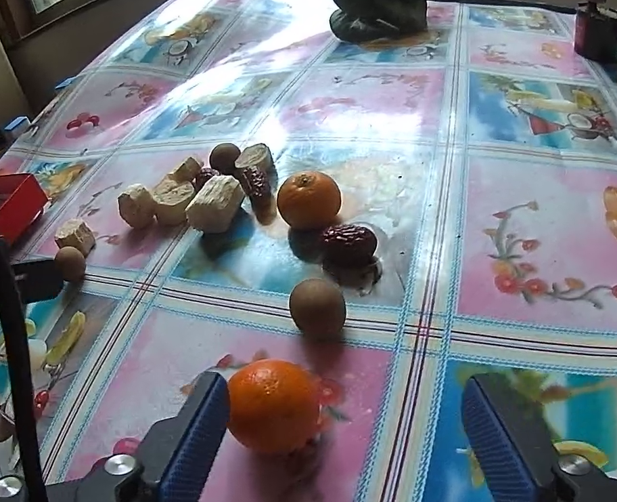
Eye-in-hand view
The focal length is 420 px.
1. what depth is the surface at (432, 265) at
Roughly 7.6 inches.
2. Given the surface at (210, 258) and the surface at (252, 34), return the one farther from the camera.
Farther: the surface at (252, 34)
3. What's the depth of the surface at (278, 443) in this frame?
It's roughly 5.1 inches from the lens.
